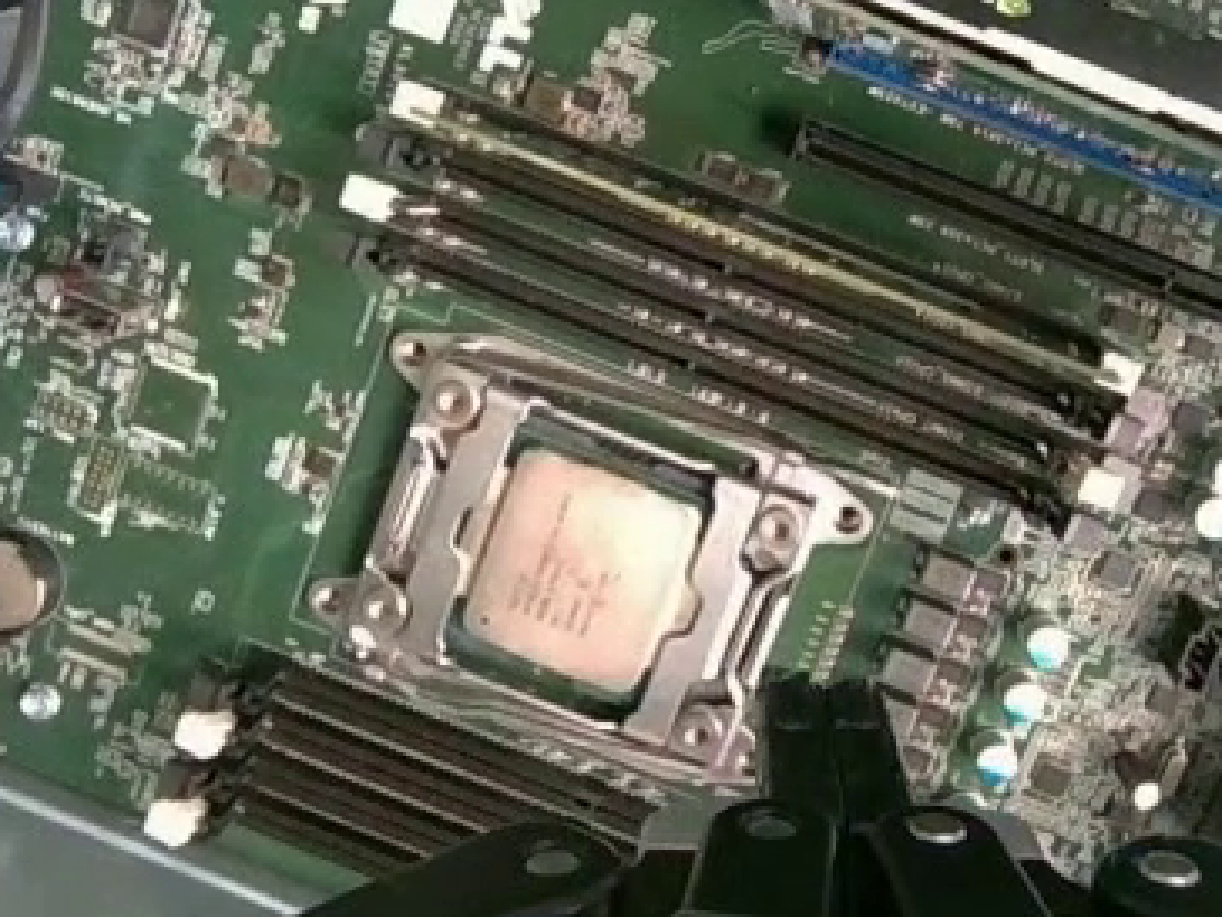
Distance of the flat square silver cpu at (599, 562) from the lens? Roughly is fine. It's roughly 0.27 m from the lens.
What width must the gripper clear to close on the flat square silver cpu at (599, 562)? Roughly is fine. That'd be about 0.04 m.
